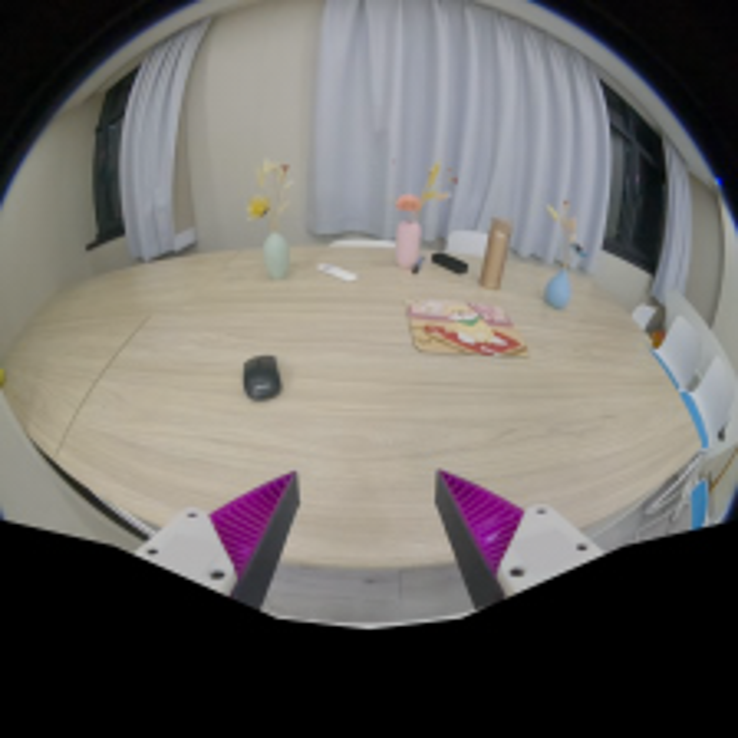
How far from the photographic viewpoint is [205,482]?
0.303 meters

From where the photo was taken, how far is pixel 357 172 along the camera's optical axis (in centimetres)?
111.2

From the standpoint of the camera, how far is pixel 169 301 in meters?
0.664

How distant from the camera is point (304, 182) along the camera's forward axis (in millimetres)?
1162

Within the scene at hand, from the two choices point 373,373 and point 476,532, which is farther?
point 373,373

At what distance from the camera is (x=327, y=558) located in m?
0.254

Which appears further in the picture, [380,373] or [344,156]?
[344,156]

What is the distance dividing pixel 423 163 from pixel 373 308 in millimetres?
945

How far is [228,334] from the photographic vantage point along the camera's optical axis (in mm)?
546

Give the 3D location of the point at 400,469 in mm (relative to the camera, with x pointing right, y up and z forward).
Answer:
(39, -127, 346)

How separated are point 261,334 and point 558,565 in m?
0.578

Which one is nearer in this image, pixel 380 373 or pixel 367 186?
pixel 380 373

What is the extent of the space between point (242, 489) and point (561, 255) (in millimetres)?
1850

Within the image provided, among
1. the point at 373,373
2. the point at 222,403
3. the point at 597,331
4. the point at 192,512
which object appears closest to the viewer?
the point at 192,512

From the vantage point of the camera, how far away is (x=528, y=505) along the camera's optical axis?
0.301 metres

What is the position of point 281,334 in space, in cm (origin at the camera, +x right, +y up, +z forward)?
(-17.4, 6.7, 55.3)

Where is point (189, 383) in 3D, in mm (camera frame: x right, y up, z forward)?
(-314, -28, 432)

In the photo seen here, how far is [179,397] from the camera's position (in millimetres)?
407

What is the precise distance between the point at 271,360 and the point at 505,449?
39.0 centimetres

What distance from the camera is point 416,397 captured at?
0.443 meters

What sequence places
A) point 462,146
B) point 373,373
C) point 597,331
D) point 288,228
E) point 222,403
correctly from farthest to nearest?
point 288,228
point 462,146
point 597,331
point 373,373
point 222,403

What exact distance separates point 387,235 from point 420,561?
4.142ft

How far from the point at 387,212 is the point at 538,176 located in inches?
32.69
